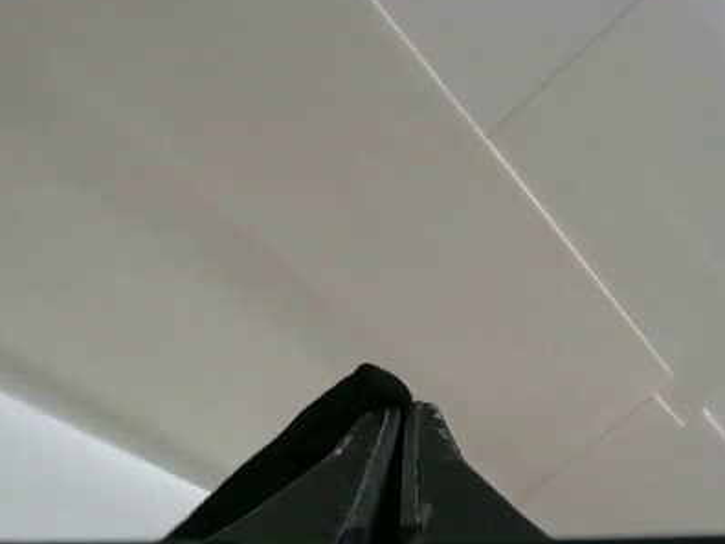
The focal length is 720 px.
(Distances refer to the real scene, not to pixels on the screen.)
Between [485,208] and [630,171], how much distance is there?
0.20m

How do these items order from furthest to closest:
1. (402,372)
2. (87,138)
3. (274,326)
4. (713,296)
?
(713,296), (402,372), (274,326), (87,138)

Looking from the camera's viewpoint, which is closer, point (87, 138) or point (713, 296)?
point (87, 138)

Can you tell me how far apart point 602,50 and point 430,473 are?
0.79 metres

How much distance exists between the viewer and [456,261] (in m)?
0.85

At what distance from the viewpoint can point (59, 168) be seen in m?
0.69

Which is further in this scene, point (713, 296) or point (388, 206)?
point (713, 296)

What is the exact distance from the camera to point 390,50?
71.0 cm

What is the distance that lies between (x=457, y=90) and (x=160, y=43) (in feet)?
0.97

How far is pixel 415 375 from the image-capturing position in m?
0.92

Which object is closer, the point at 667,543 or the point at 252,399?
the point at 667,543

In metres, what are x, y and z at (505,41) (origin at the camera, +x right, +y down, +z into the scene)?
(0.150, -0.239, 0.756)

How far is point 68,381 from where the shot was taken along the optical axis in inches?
31.70

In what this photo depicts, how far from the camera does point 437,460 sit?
103mm

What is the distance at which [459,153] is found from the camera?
78.0 cm

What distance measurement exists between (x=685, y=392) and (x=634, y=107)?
0.51 metres

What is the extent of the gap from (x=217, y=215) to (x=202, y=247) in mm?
39

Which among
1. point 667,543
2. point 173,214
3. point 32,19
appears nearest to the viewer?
point 667,543

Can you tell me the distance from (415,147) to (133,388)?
41.8 centimetres

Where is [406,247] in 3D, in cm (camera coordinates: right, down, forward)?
(5.2, -2.7, 82.1)

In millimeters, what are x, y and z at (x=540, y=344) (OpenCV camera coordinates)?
(242, 98, 951)

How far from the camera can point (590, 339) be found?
96.9 centimetres

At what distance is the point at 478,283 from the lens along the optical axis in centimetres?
87.2
